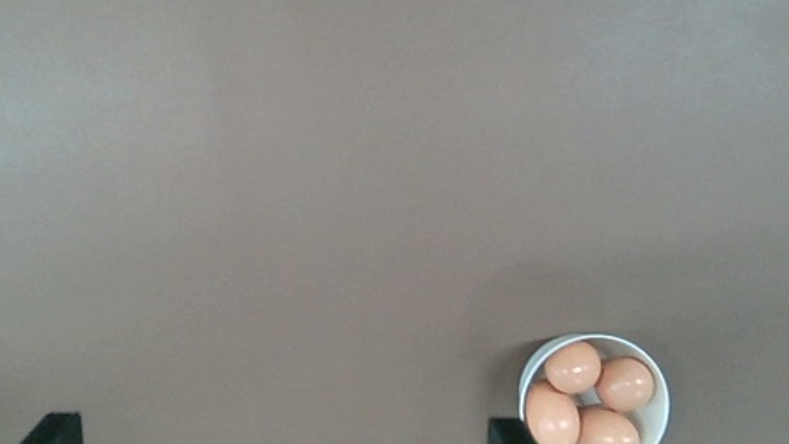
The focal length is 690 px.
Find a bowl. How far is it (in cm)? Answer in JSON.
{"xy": [649, 418], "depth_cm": 54.8}
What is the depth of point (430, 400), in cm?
58.1
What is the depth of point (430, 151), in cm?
57.1
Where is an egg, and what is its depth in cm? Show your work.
Location: (551, 411)
Edge pixels: (526, 416), (578, 416)
Apparent span = 578 - 526 = 52 px
Physical span ~ 3.9 cm
Depth = focal length * physical span / apparent span = 690 * 3.9 / 52 = 51.8 cm
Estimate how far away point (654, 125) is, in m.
0.568
